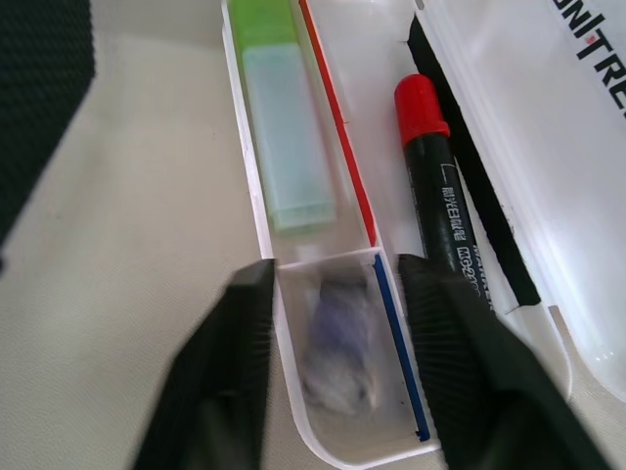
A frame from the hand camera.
(1) depth check: the spot at (x=454, y=308) beyond the spot at (x=352, y=246)?
a: No
b: Yes
Solution: a: No
(2) Give me the range from the camera to the spot at (x=115, y=332).
a: 8.9 cm
b: 13.3 cm
Solution: b: 13.3 cm
(3) What's the distance from my viewpoint to the spot at (x=270, y=207)?
a: 39.5 cm
b: 23.0 cm
c: 13.4 cm
d: 7.8 cm
Solution: c: 13.4 cm
(4) How far does the red marker at (x=436, y=186) lie from the point of view of this shot?
a: 13.4 cm
b: 28.8 cm
c: 2.9 cm
d: 6.3 cm
Solution: a: 13.4 cm
